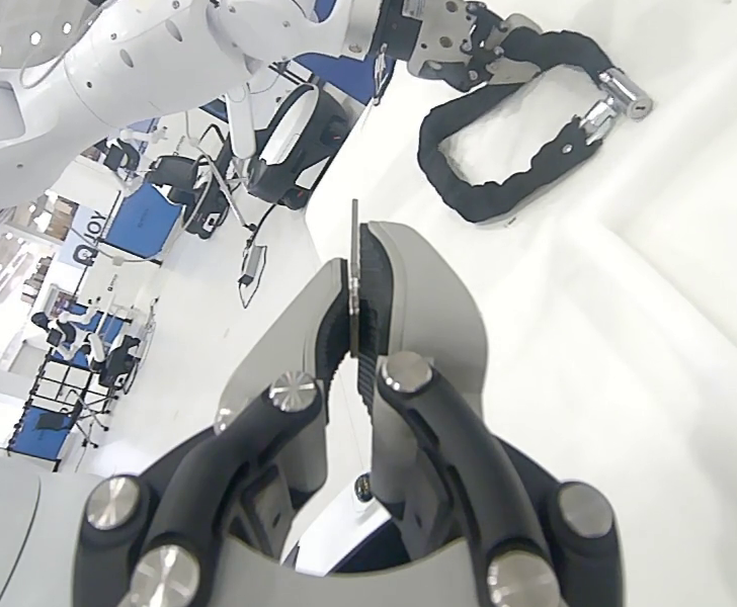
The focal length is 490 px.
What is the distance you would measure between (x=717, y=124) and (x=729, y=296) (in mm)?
112

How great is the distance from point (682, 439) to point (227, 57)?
1.340 feet

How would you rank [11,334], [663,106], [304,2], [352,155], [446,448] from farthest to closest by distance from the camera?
1. [11,334]
2. [352,155]
3. [304,2]
4. [663,106]
5. [446,448]

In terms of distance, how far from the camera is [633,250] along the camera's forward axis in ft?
0.97

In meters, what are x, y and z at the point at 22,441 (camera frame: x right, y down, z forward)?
(-3.179, 1.309, 4.364)

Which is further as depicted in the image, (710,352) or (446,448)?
(710,352)

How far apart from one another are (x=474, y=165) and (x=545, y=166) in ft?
0.37

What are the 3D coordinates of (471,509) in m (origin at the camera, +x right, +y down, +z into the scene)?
(0.015, 0.028, 0.070)

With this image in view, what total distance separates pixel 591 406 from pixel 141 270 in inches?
208.71

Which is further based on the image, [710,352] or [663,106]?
[663,106]

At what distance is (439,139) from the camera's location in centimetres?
50.9

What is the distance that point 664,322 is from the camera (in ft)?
0.88

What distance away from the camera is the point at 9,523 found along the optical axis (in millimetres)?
404

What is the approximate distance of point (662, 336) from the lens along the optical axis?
0.27m

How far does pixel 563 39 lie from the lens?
0.39 meters

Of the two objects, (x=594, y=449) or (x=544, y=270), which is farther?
(x=544, y=270)

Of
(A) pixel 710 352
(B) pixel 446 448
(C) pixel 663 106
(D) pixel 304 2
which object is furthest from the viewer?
(D) pixel 304 2

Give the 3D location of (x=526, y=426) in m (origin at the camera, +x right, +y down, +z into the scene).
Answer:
(0.105, 0.078, 0.324)

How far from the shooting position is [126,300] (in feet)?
15.66

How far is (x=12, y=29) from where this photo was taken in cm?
521.0

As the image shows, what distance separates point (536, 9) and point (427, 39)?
173 millimetres

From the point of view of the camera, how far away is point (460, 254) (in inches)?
17.47

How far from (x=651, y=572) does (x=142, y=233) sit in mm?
4945
